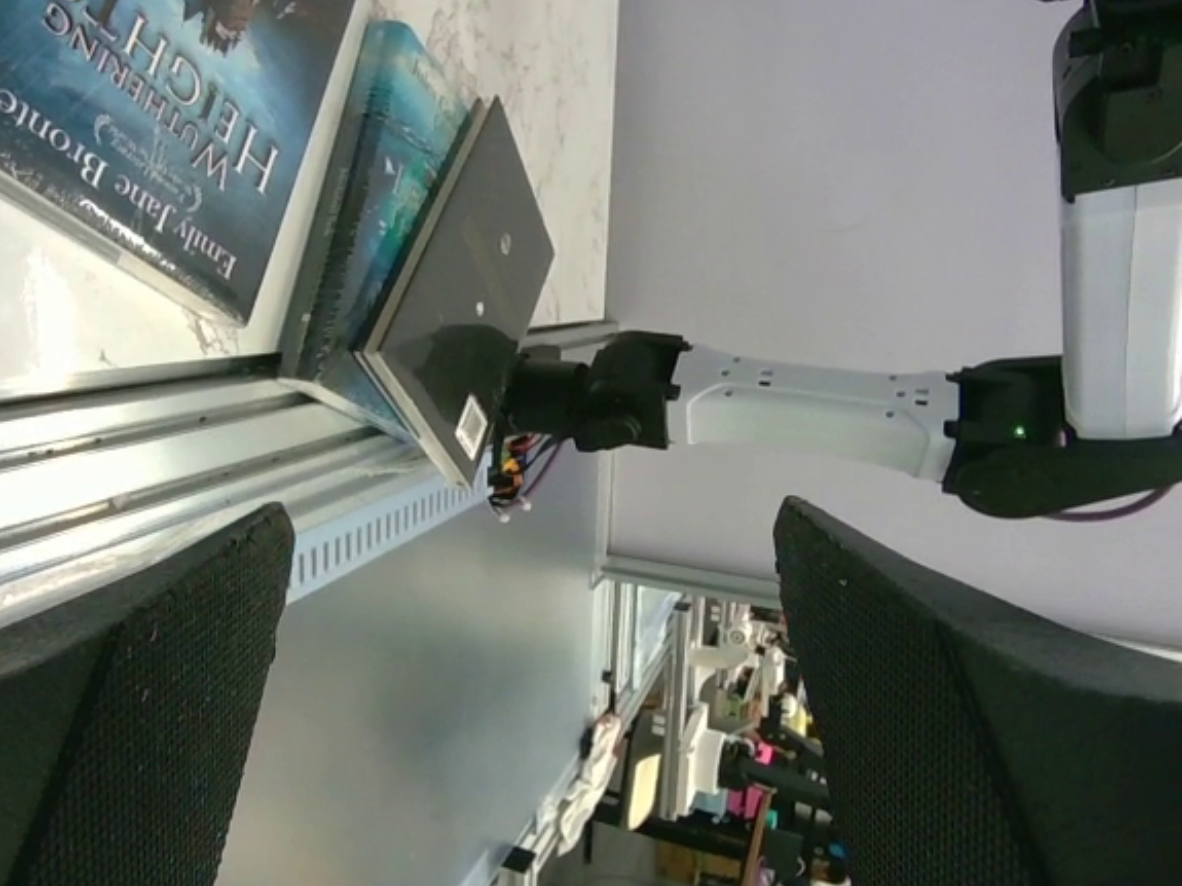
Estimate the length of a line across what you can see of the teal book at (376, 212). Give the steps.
Physical size ≈ 22.1 cm
Edges: (343, 411), (408, 30)
Size in the image = √((408 − 343)² + (411 − 30)²) = 387 px
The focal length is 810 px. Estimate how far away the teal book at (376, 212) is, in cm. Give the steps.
Distance = focal length × physical size ÷ size in the image = 810 × 22.1 ÷ 387 = 46.3 cm
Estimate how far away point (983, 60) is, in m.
0.767
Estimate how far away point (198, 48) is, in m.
0.327
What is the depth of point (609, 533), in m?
0.984
